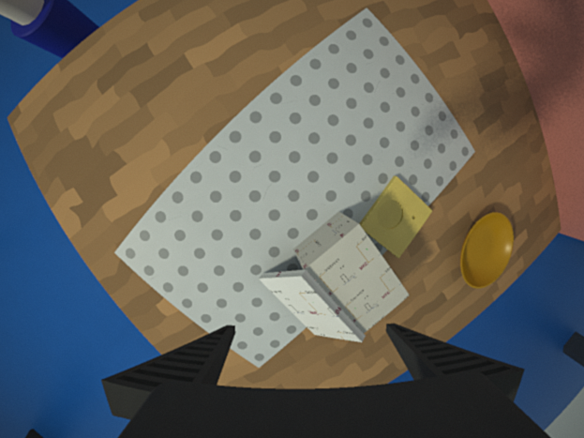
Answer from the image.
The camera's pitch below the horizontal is 75 deg.
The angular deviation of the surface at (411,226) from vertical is 90 deg.
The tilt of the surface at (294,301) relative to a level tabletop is 55 deg.
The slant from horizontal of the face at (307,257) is 90 deg.
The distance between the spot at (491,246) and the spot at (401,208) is 21.5 centimetres.
